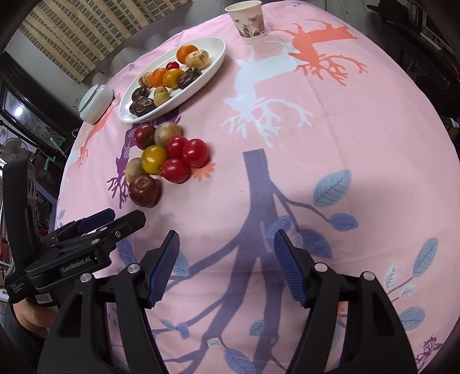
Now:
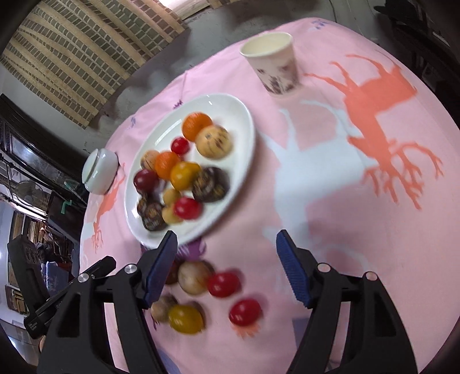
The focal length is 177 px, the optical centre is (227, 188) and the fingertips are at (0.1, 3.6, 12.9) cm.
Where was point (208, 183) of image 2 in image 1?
[189, 75]
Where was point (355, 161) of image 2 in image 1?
[292, 62]
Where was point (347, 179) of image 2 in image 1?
[285, 70]
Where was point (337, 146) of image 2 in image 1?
[281, 57]
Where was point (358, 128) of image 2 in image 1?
[297, 49]
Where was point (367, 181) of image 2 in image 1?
[298, 69]
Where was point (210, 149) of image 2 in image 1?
[195, 60]
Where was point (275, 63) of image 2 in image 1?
[247, 15]
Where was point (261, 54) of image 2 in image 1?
[238, 9]
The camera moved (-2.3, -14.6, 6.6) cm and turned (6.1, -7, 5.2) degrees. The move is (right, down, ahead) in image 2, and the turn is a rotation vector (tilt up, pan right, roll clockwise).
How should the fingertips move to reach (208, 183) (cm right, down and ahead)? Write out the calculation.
In image 1: (189, 75)
Lens distortion: too large to triangulate
Depth by eye: about 19.5 cm
Right of the camera = (x - centre x) * depth / focal length = (208 - 227) * 19.5 / 177 = -2.1 cm
Down from the camera = (y - centre y) * depth / focal length = (183 - 188) * 19.5 / 177 = -0.6 cm
Offset = (right, down, depth) - fingertips = (-2.1, -0.6, 19.5) - (0.1, 3.6, 12.9) = (-2.2, -4.2, 6.6) cm
Would closing now pinch that exact spot? no
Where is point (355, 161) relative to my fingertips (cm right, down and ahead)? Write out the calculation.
In image 1: (292, 62)
Lens distortion: too large to triangulate
Depth by eye: about 14.1 cm
Right of the camera: about 12.7 cm
Down from the camera: about -2.6 cm
Offset = (right, down, depth) - fingertips = (12.7, -2.6, 14.1) - (0.1, 3.6, 12.9) = (12.6, -6.2, 1.2) cm
Would closing now pinch that exact spot? no
